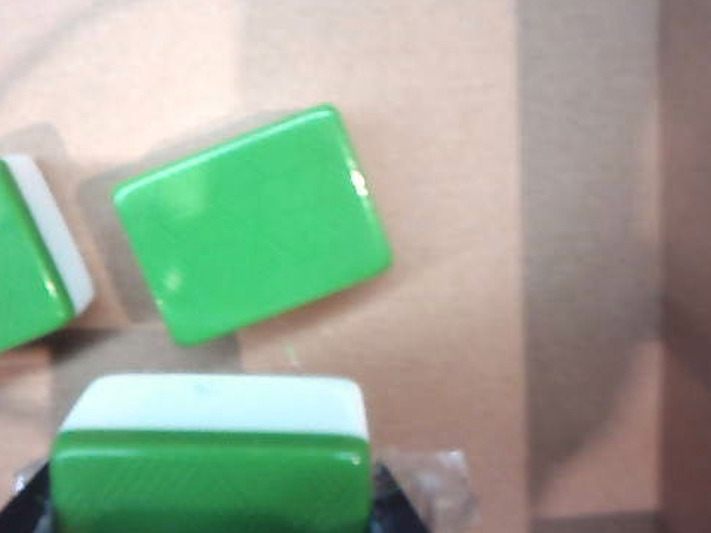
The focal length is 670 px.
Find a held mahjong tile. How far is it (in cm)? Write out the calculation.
Pixel: (212, 473)
Endpoints: (51, 473), (371, 473)
Span in pixels = 371 - 51 = 320 px
True span: about 4.0 cm
Distance = focal length * true span / span in pixels = 670 * 4.0 / 320 = 8.4 cm
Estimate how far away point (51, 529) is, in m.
0.081
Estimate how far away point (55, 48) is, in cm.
13.8
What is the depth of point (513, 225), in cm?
14.5
